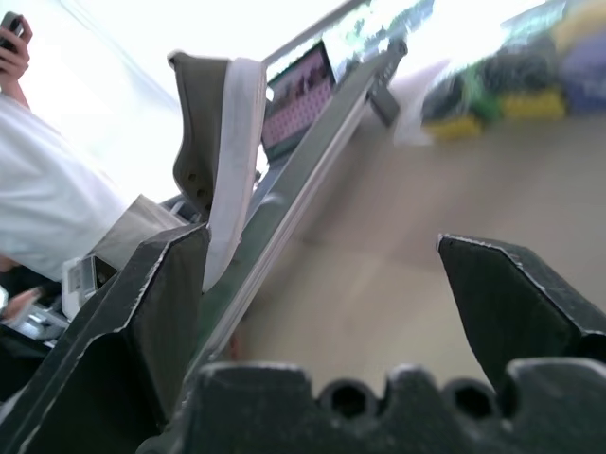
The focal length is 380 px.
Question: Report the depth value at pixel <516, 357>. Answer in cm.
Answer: About 7.1 centimetres

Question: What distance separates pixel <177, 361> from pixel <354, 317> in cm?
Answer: About 32.5 centimetres

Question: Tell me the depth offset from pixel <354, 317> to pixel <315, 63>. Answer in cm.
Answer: About 53.3 centimetres

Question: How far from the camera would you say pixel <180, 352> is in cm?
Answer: About 7.4 centimetres

